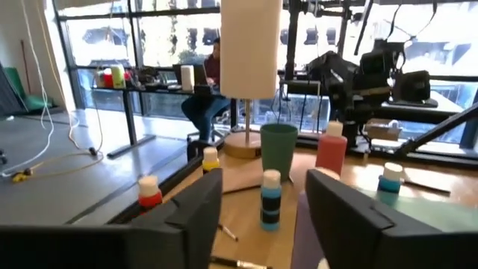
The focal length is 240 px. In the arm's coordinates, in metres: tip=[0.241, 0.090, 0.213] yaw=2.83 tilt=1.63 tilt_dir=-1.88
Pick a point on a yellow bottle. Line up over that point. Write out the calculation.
Yellow bottle: at (211, 161)
Where the gripper would land: below the image
Offset right in the image ≈ -0.066 m
Offset up in the image ≈ 0.341 m
Image right, in the arm's axes = (cos(yaw), sin(yaw)) = (cos(2.83), sin(2.83)) = (-0.952, 0.307)
Image up, in the arm's axes = (-sin(yaw), cos(yaw)) = (-0.307, -0.952)
Move = offset right × image right + offset up × image up = -0.066 × (-0.952, 0.307) + 0.341 × (-0.307, -0.952) = (-0.042, -0.345) m
New position = tip + move = (0.241, 0.090) + (-0.042, -0.345) = (0.199, -0.255) m
Length of the move = √((-0.042)² + (-0.345)²) = 0.348 m
Already lined up (within 0.02 m)? 0.348 ≥ 0.02, so no
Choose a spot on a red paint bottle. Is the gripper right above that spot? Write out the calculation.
Red paint bottle: at (150, 195)
Where the gripper would land: below the image
Offset right in the image ≈ -0.144 m
Offset up in the image ≈ 0.221 m
Image right, in the arm's axes = (cos(yaw), sin(yaw)) = (cos(2.83), sin(2.83)) = (-0.952, 0.307)
Image up, in the arm's axes = (-sin(yaw), cos(yaw)) = (-0.307, -0.952)
Move = offset right × image right + offset up × image up = -0.144 × (-0.952, 0.307) + 0.221 × (-0.307, -0.952) = (0.069, -0.255) m
New position = tip + move = (0.241, 0.090) + (0.069, -0.255) = (0.310, -0.165) m
Length of the move = √(0.069² + (-0.255)²) = 0.264 m
Lined up (within 0.02 m)? 0.264 ≥ 0.02, so no
